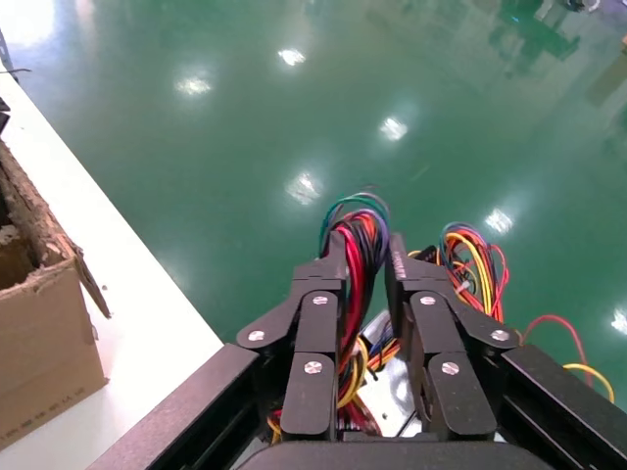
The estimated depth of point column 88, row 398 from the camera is 52.7 centimeters.
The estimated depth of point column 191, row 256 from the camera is 76.6 centimeters.
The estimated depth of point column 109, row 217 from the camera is 69.1 centimeters.
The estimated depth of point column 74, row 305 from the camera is 38.4 centimeters.
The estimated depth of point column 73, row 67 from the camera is 98.5 centimeters.
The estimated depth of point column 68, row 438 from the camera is 49.6 centimeters.
